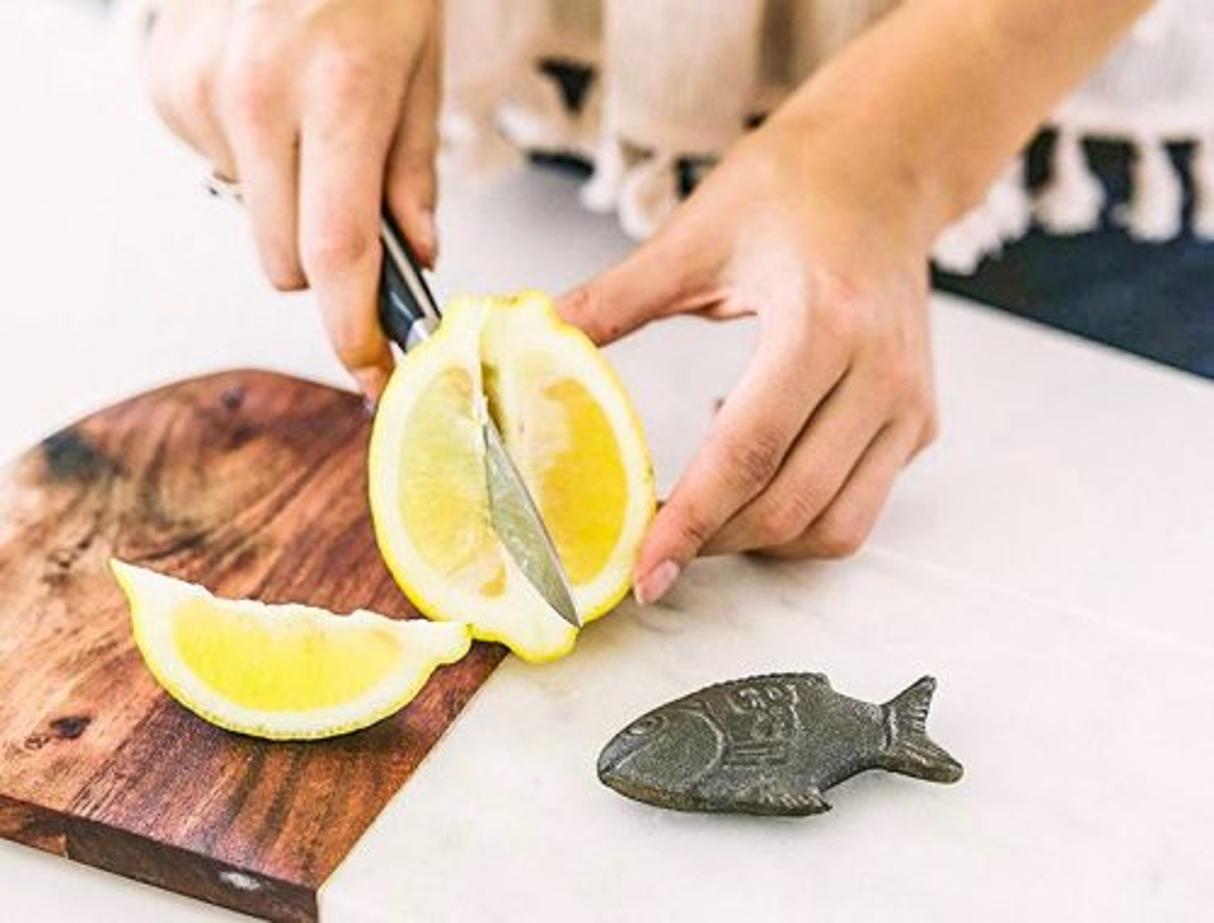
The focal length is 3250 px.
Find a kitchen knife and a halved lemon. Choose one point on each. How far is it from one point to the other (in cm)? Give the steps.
Kitchen knife: pixel (501, 472), depth: about 72.2 cm
Halved lemon: pixel (545, 448), depth: about 74.0 cm
Gap in the image plane: about 1.1 cm
Depth gap = 74.0 - 72.2 = 1.8 cm
Distance = sqrt(gap in the image plane^2 + depth gap^2) = sqrt(1.1^2 + 1.8^2) = 2.1 cm
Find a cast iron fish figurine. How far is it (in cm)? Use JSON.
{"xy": [768, 746], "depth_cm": 69.0}
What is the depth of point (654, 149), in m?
0.870
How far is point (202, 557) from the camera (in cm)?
75.9
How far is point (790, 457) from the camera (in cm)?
75.0
